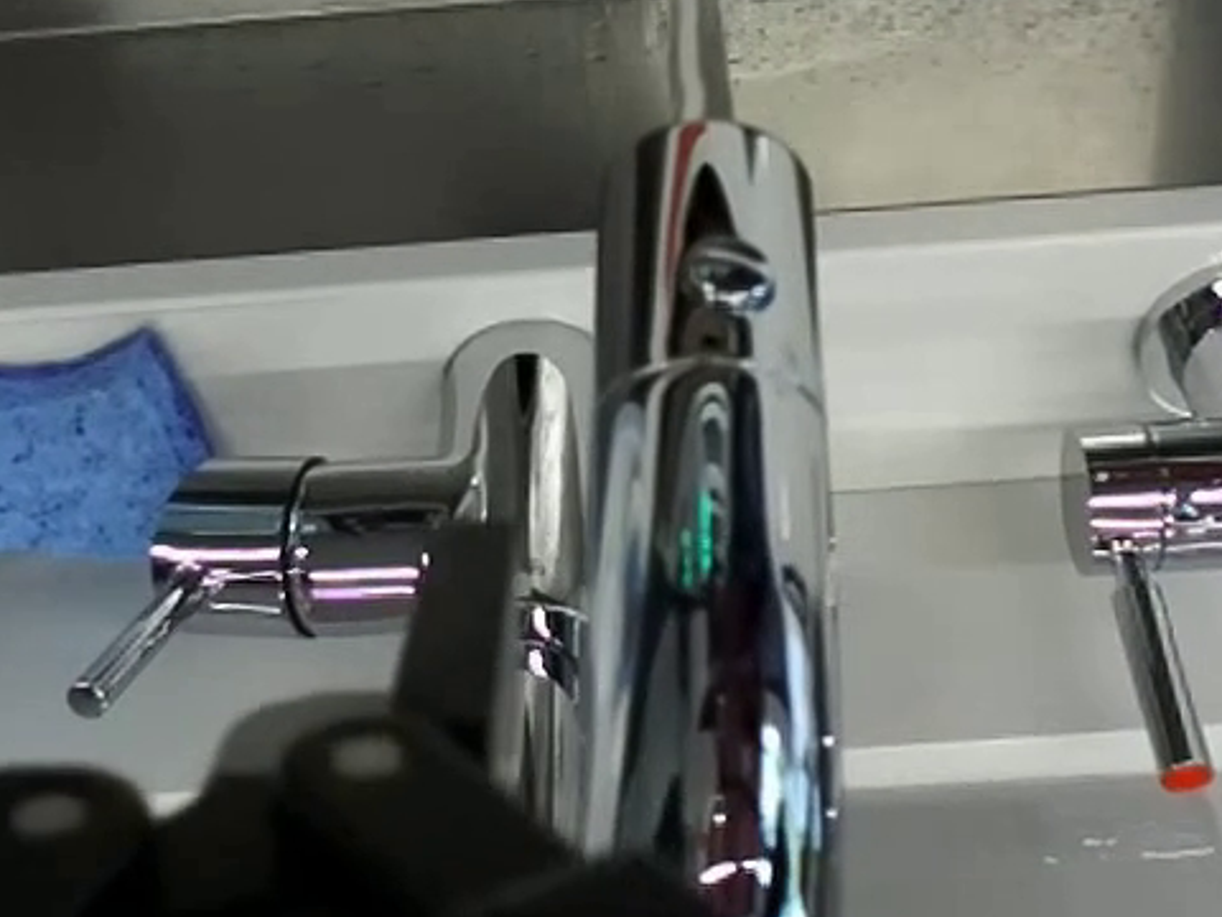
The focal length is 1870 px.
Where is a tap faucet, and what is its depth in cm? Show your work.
Position in the image: (703, 724)
Edge pixels: (589, 543), (828, 543)
Apparent size = 828 − 589 = 239 px
True size ≈ 2.6 cm
Distance from the camera = focal length × true size / apparent size = 1870 × 2.6 / 239 = 20.3 cm
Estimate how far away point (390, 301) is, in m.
0.534
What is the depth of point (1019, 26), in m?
0.632
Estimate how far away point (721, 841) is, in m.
0.181
